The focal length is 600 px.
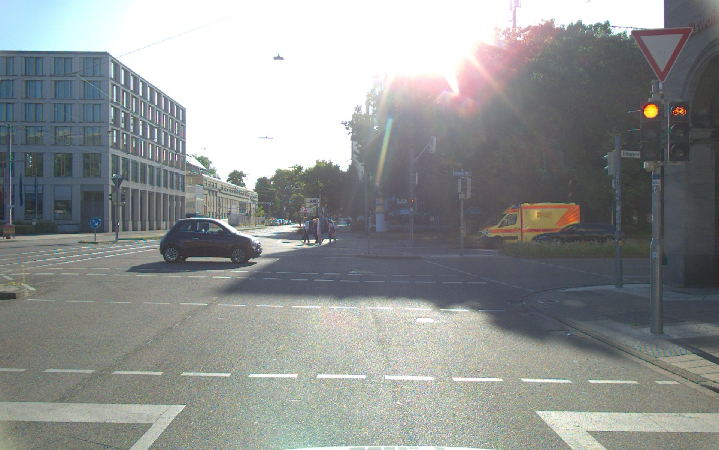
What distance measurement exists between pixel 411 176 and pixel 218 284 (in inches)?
1071

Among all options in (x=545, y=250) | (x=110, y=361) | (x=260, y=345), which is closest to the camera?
(x=110, y=361)

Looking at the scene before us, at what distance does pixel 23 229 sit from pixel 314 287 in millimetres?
64585

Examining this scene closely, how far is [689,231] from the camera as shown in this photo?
13696mm

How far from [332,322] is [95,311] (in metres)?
4.05

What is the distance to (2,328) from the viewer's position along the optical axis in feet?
27.7

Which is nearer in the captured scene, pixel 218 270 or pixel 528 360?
pixel 528 360

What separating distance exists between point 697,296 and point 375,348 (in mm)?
7510

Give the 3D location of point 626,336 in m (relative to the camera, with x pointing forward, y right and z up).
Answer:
(8.64, 3.73, -1.56)

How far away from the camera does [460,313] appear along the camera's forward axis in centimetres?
1078

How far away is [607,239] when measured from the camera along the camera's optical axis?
26236mm

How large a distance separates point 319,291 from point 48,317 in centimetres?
577

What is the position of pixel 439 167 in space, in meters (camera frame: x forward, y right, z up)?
(44.47, 5.42, 3.79)

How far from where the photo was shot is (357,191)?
72.9m

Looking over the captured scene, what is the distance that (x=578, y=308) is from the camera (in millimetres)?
11267

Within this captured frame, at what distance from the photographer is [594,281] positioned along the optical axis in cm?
1659

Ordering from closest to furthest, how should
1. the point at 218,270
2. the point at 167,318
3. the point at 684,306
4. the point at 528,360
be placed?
1. the point at 528,360
2. the point at 167,318
3. the point at 684,306
4. the point at 218,270

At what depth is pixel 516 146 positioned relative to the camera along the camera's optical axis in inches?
1652

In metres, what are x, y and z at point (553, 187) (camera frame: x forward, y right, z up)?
(49.97, 15.54, 2.68)

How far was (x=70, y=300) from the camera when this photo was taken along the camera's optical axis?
37.2 feet

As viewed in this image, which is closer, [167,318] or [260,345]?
[260,345]

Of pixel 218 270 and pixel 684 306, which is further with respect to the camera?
pixel 218 270

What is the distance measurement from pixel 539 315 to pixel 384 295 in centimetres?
369
